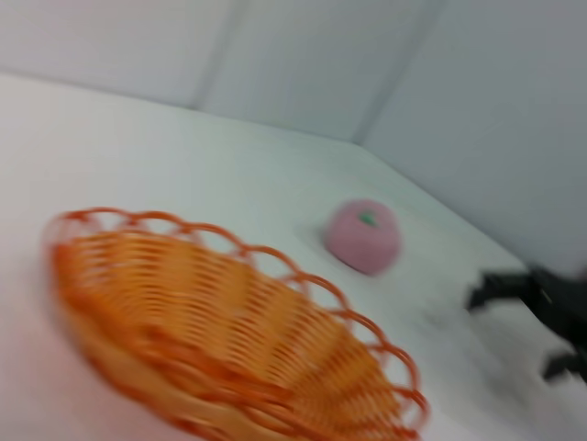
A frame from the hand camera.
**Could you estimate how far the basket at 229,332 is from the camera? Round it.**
28 cm

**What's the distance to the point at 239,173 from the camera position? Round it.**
51 cm

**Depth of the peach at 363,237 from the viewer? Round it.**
43 cm

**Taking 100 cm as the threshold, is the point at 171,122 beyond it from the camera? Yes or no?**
no

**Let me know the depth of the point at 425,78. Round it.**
84 cm

